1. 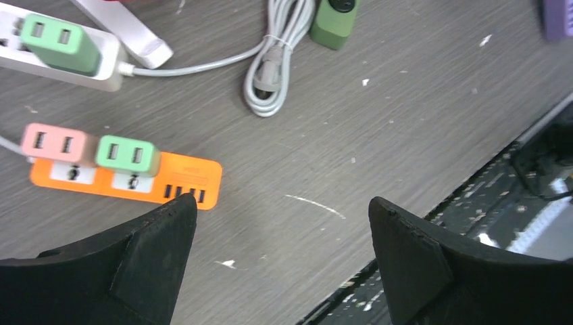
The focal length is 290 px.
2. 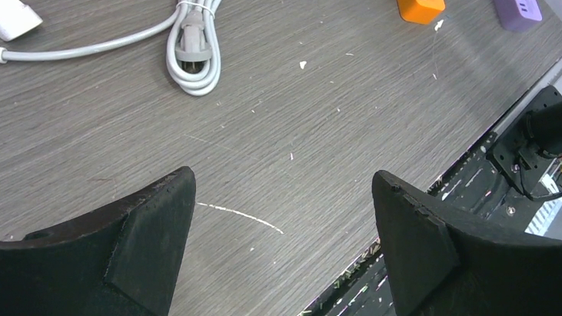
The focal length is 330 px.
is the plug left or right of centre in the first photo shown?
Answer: left
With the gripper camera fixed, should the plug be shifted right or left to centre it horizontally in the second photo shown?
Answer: right
